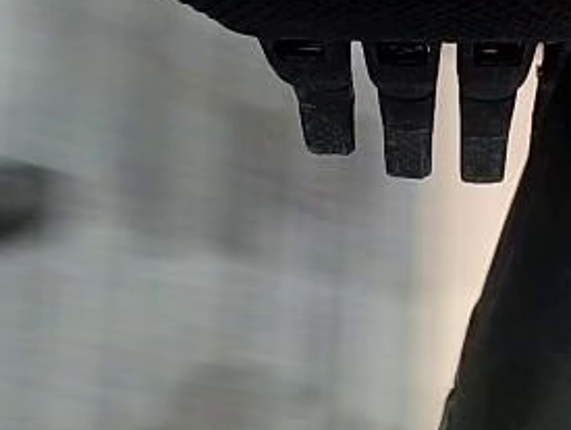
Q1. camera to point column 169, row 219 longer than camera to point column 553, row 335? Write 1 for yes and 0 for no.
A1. 1

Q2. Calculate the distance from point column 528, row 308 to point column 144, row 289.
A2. The distance is about 22.0 inches.

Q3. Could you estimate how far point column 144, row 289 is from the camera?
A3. It's 23.9 inches away.

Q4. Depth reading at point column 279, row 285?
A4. It's about 24.9 inches away.

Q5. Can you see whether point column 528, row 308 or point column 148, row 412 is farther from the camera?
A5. Point column 148, row 412.

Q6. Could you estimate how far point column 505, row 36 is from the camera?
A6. 3.1 inches or so.

